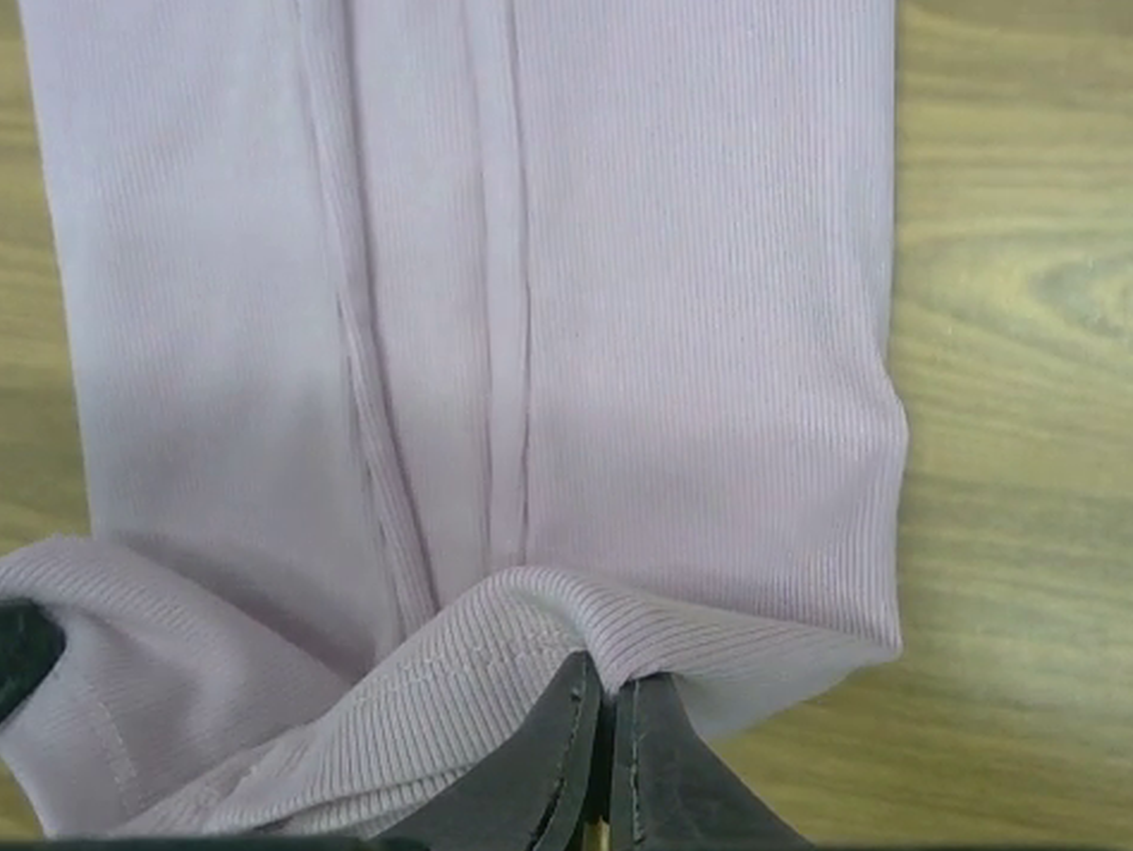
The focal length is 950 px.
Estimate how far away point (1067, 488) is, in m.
0.209
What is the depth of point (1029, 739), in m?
0.219
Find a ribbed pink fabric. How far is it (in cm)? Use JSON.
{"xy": [479, 283], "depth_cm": 21.5}
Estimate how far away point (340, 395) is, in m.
0.222
